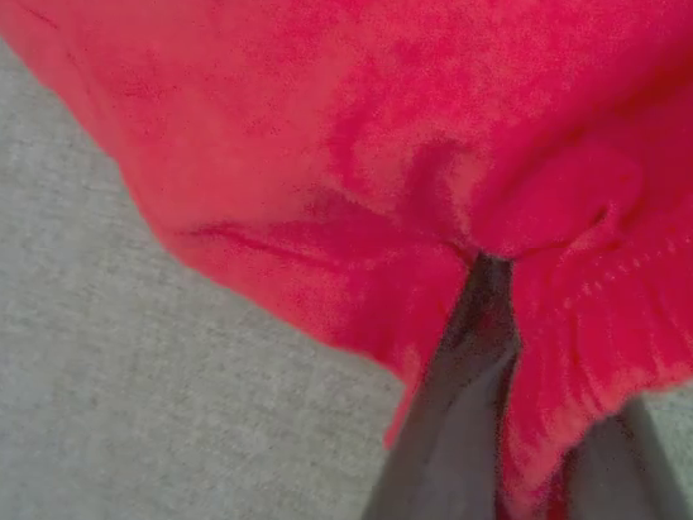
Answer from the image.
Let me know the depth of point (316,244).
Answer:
It's 0.11 metres away.
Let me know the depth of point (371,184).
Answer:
It's 0.10 metres away.
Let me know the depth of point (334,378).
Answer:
It's 0.12 metres away.
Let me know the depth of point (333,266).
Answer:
It's 0.11 metres away.
